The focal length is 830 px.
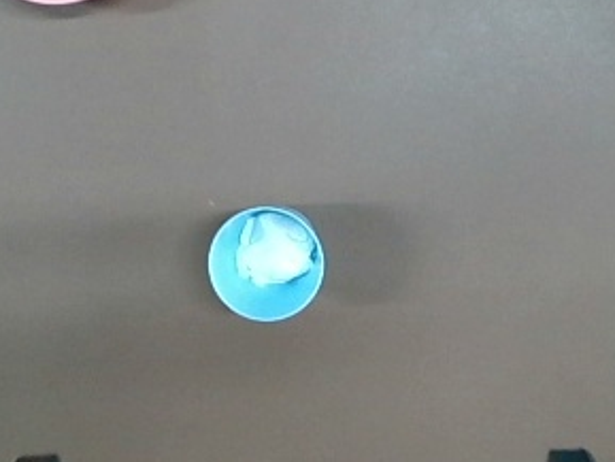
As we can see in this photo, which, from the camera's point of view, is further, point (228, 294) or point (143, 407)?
point (143, 407)

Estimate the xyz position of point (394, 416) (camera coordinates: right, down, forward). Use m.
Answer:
(0.068, 0.142, 0.645)

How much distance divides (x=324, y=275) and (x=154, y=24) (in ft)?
0.743

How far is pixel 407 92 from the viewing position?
1.974 ft

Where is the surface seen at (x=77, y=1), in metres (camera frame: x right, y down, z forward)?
(-0.159, -0.160, 0.571)

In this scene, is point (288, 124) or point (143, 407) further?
point (143, 407)

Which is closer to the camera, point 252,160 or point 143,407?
point 252,160

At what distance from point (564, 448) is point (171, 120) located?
392 mm

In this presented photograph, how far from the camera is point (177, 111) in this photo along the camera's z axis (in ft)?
2.027

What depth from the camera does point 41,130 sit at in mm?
628

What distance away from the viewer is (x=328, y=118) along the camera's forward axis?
24.00 inches

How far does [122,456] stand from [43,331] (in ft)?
0.379

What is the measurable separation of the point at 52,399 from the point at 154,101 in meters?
0.246

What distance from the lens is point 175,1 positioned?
604 millimetres

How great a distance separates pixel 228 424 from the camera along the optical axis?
0.657 m

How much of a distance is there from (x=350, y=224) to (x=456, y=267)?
3.41 inches

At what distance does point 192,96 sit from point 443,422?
0.314 meters

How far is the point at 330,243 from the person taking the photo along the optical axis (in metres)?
0.626

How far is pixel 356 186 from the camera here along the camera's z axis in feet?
2.023

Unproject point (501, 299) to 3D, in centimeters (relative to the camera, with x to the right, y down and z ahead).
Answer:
(14.7, 5.1, 62.3)

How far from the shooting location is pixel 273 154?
2.027ft
